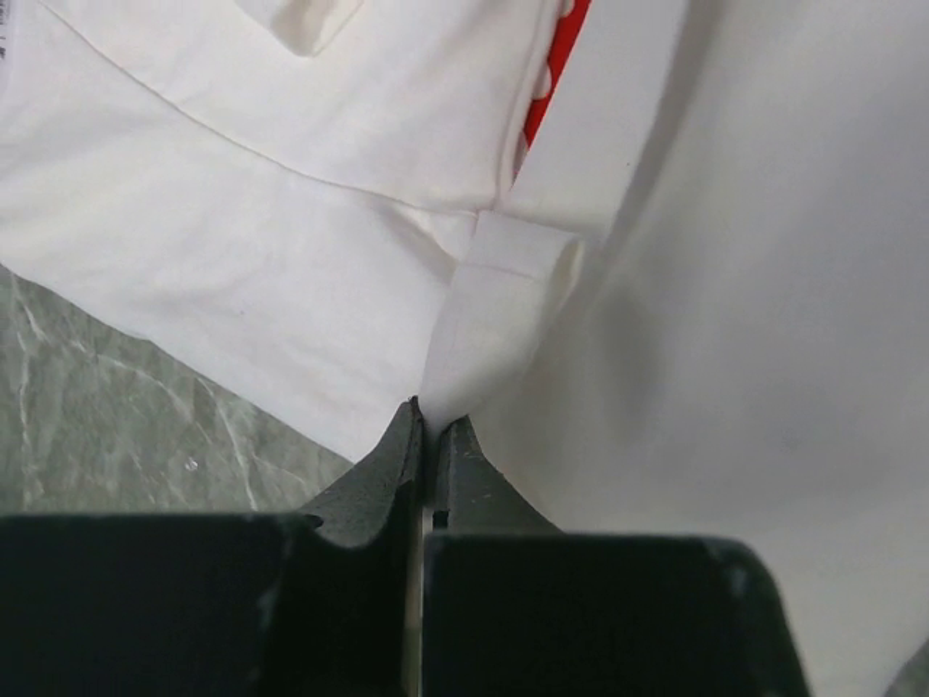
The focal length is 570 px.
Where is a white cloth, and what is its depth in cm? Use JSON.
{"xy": [256, 206], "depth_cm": 22.2}
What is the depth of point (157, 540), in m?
0.033
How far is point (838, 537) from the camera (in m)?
0.156
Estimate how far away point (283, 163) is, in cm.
21.3
